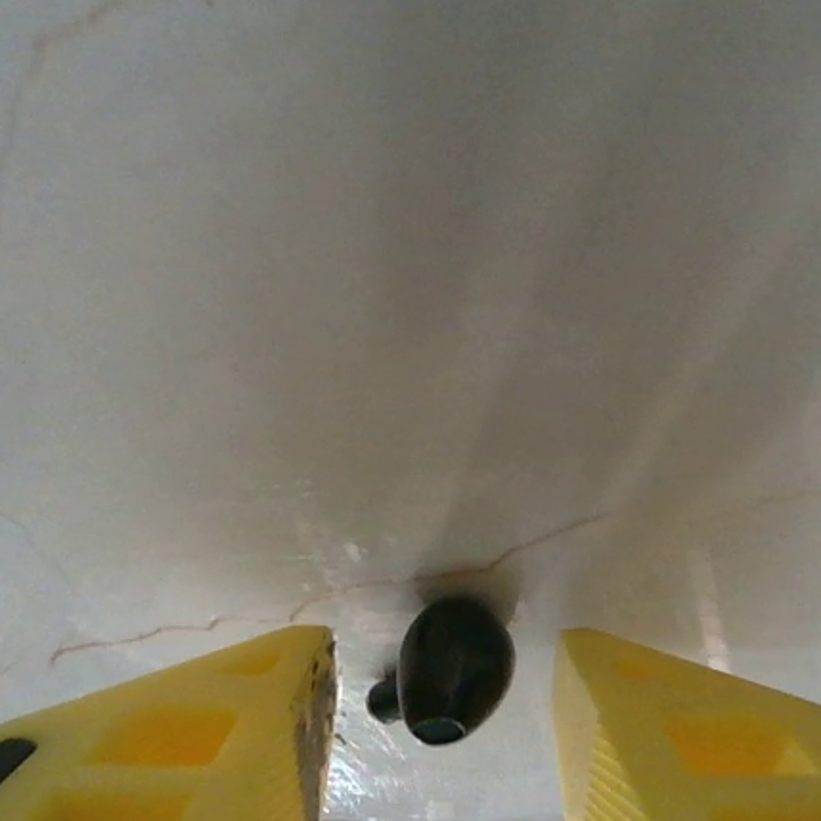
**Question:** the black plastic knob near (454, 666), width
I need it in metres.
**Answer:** 0.013

